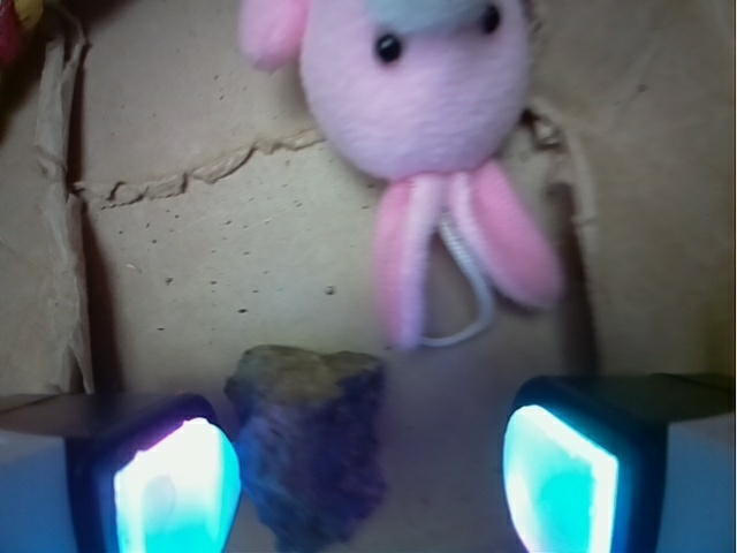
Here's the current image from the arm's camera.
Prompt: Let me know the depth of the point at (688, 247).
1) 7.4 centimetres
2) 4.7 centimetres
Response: 1) 7.4 centimetres

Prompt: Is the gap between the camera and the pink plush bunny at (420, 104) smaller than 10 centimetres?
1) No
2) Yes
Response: 2) Yes

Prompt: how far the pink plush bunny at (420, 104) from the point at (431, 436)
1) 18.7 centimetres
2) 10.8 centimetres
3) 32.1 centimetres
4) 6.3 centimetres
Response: 4) 6.3 centimetres

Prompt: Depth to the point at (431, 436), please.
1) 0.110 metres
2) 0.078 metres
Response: 2) 0.078 metres

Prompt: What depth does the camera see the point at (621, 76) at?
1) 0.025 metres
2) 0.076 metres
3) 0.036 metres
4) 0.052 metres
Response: 2) 0.076 metres

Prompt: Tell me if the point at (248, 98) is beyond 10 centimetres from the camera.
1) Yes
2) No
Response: 2) No

